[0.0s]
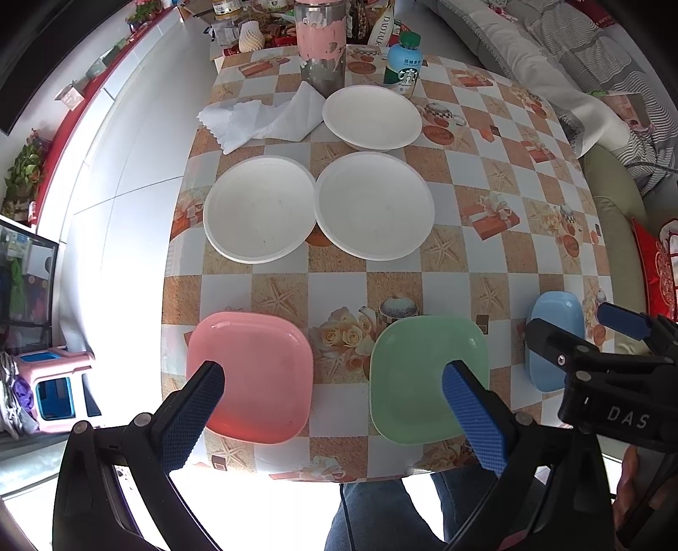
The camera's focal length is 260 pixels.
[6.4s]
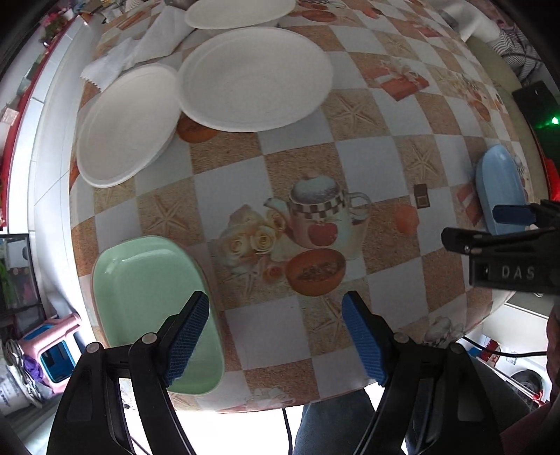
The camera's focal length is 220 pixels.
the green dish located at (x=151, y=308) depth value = 0.211 m.
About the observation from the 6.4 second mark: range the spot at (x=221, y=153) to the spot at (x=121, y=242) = 0.159 m.
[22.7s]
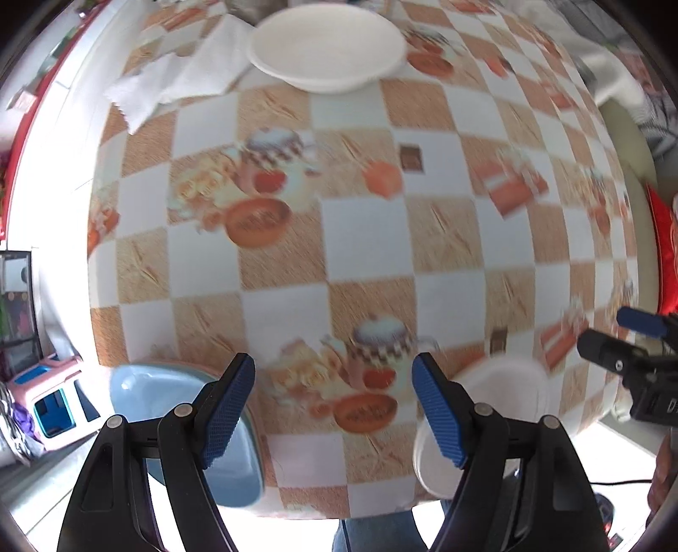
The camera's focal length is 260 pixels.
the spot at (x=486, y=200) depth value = 0.190 m.
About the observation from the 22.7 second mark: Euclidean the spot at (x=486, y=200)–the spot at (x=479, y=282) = 0.072 m.
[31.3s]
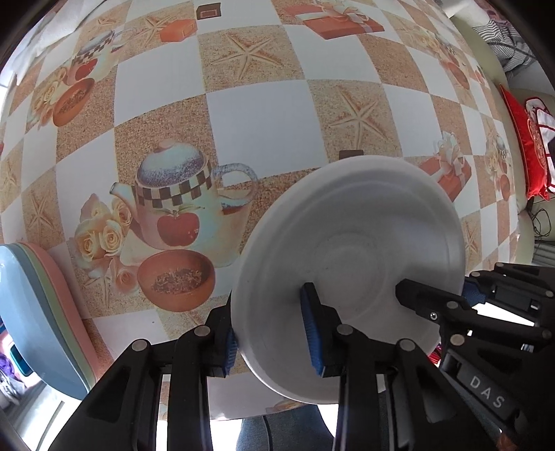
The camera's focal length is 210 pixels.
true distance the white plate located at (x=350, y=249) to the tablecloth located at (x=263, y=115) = 0.112 m.
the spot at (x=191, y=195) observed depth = 0.134 m.
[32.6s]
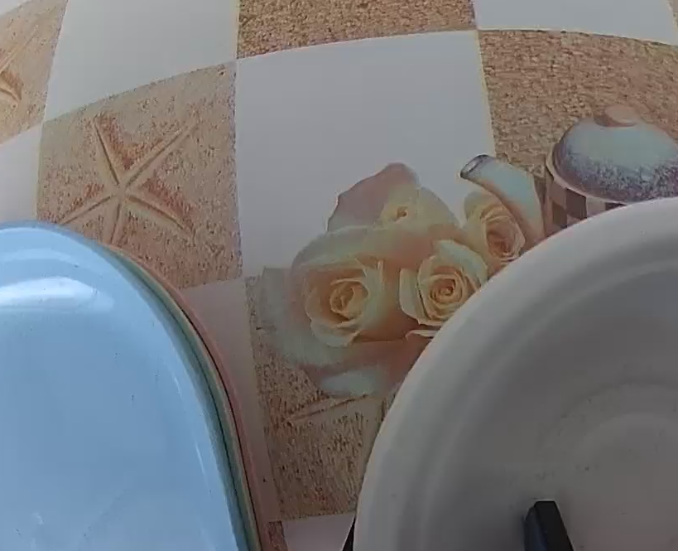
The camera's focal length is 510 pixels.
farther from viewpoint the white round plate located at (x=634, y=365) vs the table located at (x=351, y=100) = The table.
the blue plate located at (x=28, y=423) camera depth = 0.136 m.
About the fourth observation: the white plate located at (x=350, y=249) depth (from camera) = 0.144 m.
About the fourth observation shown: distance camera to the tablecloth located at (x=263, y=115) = 0.132 m.
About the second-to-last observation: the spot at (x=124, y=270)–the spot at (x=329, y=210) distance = 0.152 m.
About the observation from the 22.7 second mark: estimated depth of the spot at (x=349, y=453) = 0.204 m.
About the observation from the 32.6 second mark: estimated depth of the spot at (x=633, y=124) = 0.132 m.
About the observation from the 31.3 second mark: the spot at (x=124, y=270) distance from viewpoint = 0.135 m.
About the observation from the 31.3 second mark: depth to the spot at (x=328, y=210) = 0.118 m.
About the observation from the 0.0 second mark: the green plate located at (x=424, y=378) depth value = 0.302 m.
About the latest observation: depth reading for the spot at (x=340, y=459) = 0.131 m.
